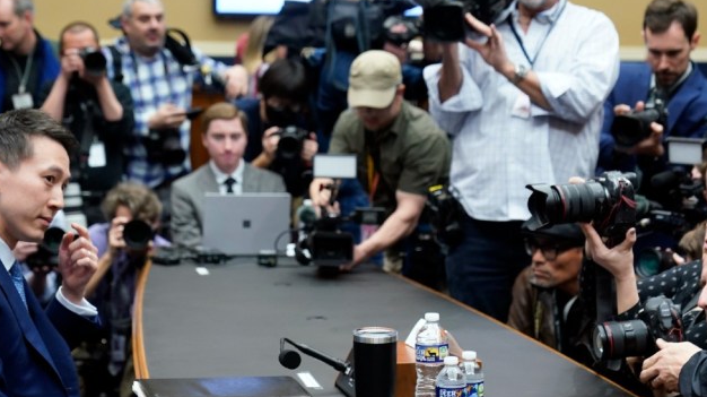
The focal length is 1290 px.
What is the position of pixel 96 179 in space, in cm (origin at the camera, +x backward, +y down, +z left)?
(-515, -8, 103)

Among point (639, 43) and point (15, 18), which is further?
point (639, 43)

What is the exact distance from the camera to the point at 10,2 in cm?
554

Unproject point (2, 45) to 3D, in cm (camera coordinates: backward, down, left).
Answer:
(-564, -67, 153)

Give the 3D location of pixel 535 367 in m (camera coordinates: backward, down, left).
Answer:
(-2.75, 0.36, -0.39)

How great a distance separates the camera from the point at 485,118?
385 cm

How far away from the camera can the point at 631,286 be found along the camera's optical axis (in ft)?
9.46

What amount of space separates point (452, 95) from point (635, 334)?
1508mm

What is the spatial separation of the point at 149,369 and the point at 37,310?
1.21 ft

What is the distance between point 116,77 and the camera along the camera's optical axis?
17.4 feet

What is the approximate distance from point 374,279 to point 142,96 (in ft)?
5.83

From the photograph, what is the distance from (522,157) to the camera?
12.3 ft

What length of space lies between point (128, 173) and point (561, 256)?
2214 mm

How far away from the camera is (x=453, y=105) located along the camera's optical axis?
384 centimetres

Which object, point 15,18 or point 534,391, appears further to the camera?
point 15,18

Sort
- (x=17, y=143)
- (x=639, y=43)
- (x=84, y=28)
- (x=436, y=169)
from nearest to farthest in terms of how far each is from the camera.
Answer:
(x=17, y=143) → (x=436, y=169) → (x=84, y=28) → (x=639, y=43)

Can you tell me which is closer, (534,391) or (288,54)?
(534,391)

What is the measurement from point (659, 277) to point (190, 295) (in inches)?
52.1

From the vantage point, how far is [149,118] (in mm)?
5242

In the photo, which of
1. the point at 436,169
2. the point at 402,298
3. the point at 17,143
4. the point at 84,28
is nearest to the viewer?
the point at 17,143

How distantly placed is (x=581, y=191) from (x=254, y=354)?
2.63 feet

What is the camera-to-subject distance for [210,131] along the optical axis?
4.89 m

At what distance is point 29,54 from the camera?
5.63m
